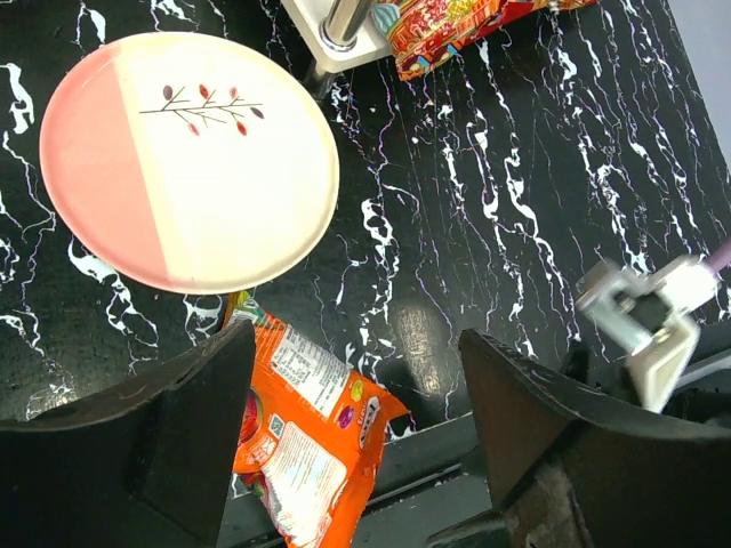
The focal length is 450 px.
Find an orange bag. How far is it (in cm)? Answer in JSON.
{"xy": [315, 417], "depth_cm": 29.9}
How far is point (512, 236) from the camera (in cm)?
44.5
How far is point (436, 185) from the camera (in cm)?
42.3
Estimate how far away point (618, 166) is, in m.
0.532
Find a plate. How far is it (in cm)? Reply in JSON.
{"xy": [189, 156], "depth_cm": 33.2}
